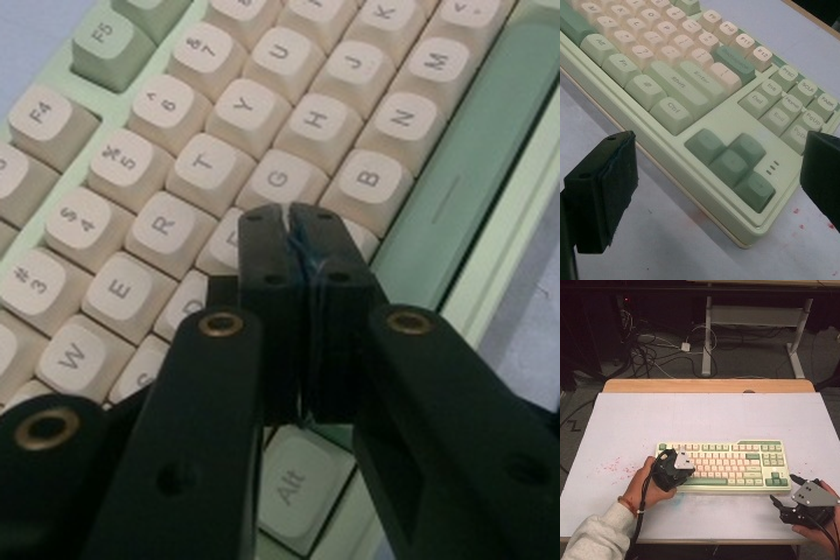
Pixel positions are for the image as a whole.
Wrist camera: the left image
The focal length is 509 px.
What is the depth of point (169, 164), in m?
0.131
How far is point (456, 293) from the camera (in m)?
0.116
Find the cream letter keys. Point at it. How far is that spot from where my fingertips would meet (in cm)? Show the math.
Where the fingertips would meet: at (281, 258), depth ≈ 10.8 cm
Cream letter keys: at (209, 176), depth ≈ 12.6 cm
Forward = object depth − fingertip depth = 12.6 − 10.8 = 1.8 cm
Right of the fingertips ≈ -1.7 cm
Down from the fingertips ≈ -2.1 cm
Straight-line distance = √(forward² + right² + down²) = √(1.8² + (-1.7)² + (-2.1)²) = 3.2 cm
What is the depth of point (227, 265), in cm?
11.6
